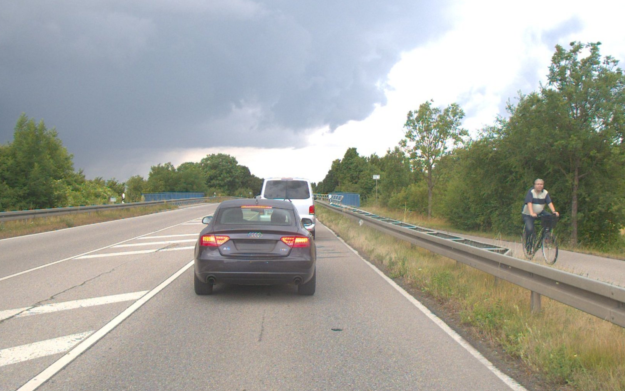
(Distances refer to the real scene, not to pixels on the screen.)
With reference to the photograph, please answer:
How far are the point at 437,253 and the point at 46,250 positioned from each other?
1009cm

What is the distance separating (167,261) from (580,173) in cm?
1315

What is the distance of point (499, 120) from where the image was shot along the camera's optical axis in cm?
2307

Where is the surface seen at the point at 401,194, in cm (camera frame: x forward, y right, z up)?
(4287, 610, 5)

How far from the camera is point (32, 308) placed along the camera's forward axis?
804 cm

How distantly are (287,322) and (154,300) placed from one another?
229 centimetres

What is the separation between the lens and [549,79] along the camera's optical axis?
18.7m

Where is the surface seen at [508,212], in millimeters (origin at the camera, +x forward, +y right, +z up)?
(23515, 7350, -612)

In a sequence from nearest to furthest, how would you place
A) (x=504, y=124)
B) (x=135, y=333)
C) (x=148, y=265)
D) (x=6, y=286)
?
1. (x=135, y=333)
2. (x=6, y=286)
3. (x=148, y=265)
4. (x=504, y=124)

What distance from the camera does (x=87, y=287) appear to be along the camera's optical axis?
9.84 m

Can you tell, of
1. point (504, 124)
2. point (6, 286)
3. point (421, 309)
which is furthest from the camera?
point (504, 124)

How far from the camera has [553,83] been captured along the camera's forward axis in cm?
1925

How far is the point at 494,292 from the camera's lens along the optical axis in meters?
8.27

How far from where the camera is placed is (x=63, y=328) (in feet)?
22.7

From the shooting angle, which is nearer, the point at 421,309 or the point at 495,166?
the point at 421,309

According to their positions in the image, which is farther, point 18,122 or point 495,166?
point 18,122

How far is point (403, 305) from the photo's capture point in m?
8.57

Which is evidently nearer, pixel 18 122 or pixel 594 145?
pixel 594 145

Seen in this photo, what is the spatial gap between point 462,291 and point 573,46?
1270 centimetres

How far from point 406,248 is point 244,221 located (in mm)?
5186

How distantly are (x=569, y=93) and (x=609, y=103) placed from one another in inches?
71.3

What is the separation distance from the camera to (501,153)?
951 inches

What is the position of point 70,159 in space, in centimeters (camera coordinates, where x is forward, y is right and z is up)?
(4083, -1601, 224)
